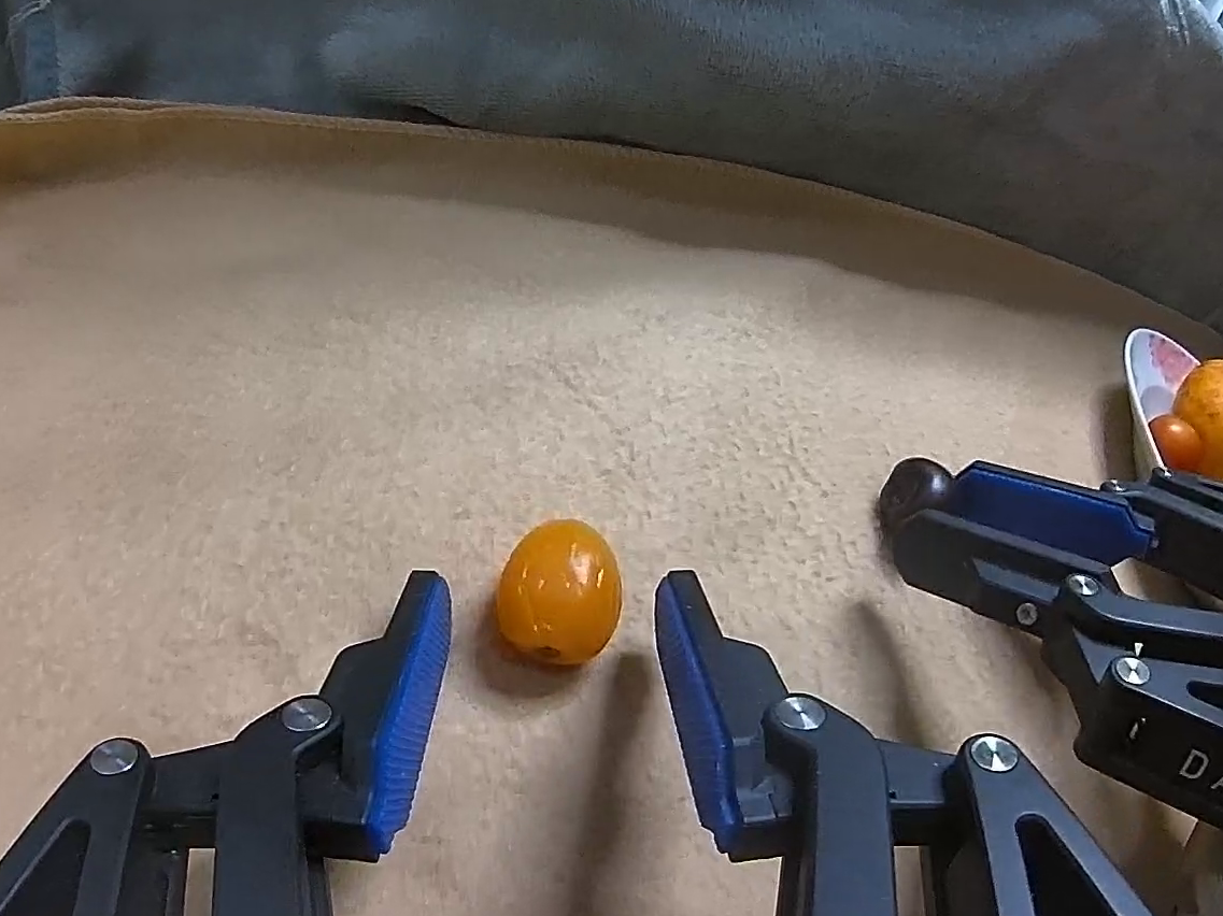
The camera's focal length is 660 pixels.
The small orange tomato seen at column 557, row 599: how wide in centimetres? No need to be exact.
about 2 centimeters

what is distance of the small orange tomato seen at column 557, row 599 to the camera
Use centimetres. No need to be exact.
about 12 centimeters

